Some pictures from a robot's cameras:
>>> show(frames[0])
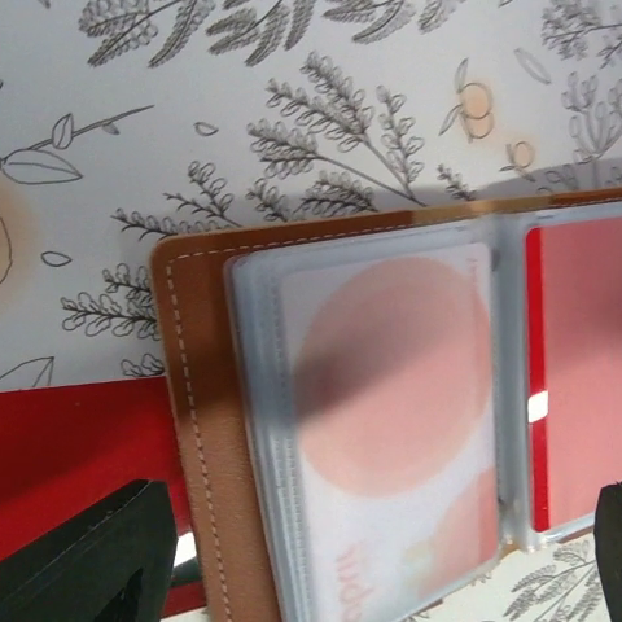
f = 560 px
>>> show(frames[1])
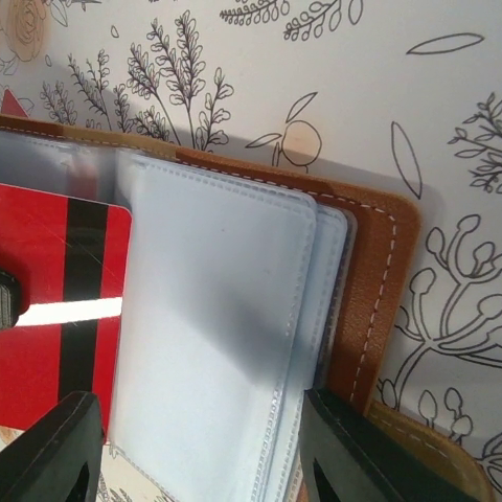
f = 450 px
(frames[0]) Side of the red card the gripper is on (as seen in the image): right
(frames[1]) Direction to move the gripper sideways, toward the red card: left.
